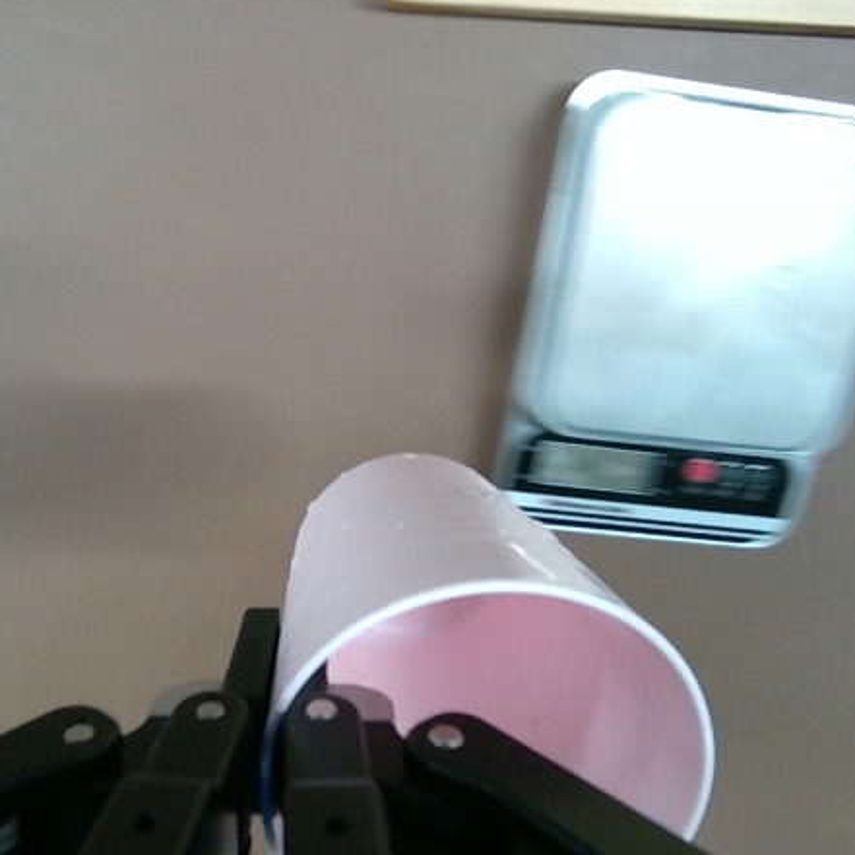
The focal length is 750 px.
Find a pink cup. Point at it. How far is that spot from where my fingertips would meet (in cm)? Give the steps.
Where the fingertips would meet: pixel (284, 682), depth ≈ 16.4 cm
Pink cup: pixel (431, 598), depth ≈ 12.0 cm
Forward = object depth - fingertip depth = 12.0 - 16.4 = -4.4 cm
Right of the fingertips ≈ 2.6 cm
Down from the fingertips ≈ -3.0 cm
Straight-line distance = sqrt(forward^2 + right^2 + down^2) = sqrt((-4.4)^2 + 2.6^2 + (-3.0)^2) = 5.9 cm
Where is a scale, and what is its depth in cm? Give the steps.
Position in the image: (728, 225)
Edge pixels: (669, 538), (757, 91)
Size in pixels = sqrt((757 - 669)^2 + (538 - 91)^2) = 456 px
True size ≈ 20.1 cm
Distance = focal length * true size / size in pixels = 750 * 20.1 / 456 = 33.1 cm
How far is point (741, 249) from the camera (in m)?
0.307
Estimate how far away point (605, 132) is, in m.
0.294
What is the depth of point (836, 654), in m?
0.409
